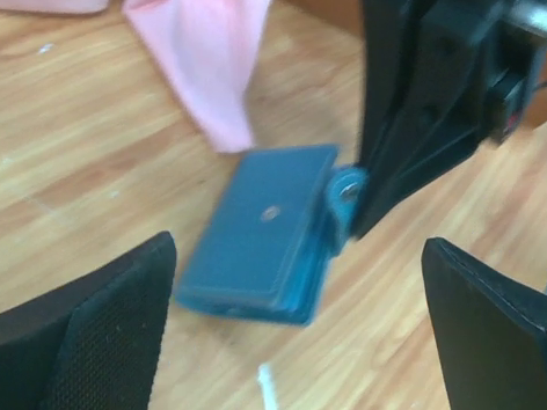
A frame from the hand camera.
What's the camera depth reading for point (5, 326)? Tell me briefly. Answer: Point (5, 326) is at a depth of 3.3 inches.
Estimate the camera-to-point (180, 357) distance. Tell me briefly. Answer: The camera is separated from point (180, 357) by 10.5 inches.
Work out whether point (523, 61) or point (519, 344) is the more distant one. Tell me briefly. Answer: Measured from the camera, the farther of point (523, 61) and point (519, 344) is point (523, 61).
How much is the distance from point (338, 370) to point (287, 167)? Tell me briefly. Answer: The distance of point (338, 370) from point (287, 167) is about 4.9 inches.
